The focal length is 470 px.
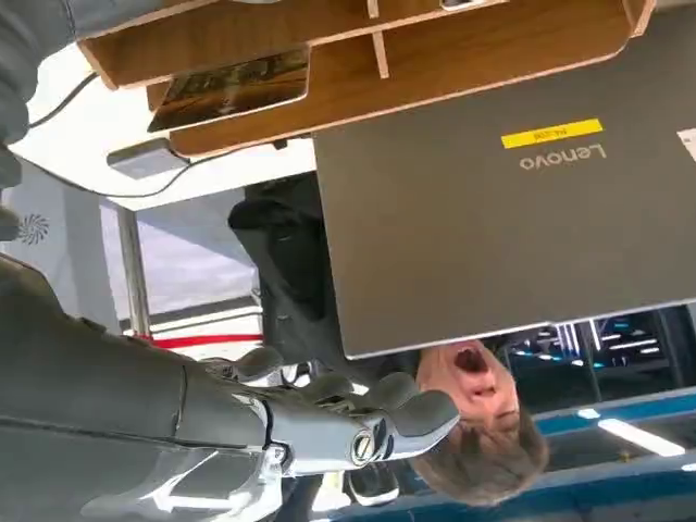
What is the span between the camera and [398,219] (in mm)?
331

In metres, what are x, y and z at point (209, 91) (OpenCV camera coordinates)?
(-0.048, -0.058, 0.161)

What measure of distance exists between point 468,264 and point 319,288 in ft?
1.360

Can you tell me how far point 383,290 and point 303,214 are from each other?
0.430 m

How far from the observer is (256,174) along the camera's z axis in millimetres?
586

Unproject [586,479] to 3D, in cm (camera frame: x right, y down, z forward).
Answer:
(176.9, 162.1, 349.4)

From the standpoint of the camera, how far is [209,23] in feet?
0.573

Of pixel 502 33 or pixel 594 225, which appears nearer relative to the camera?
pixel 502 33

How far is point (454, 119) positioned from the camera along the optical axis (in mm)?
364

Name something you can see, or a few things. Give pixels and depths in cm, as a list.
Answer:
- rack (398,56): 19.6 cm
- grey Lenovo laptop (571,185): 32.5 cm

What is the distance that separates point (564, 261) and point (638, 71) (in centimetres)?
17.9

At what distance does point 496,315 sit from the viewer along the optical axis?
29.1 cm

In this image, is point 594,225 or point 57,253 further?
point 57,253

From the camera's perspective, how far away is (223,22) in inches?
6.84

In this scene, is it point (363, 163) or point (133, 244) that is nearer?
point (363, 163)

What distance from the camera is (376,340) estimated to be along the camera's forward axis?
292 millimetres

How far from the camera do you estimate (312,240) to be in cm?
71.4

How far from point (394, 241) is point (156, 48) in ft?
0.633
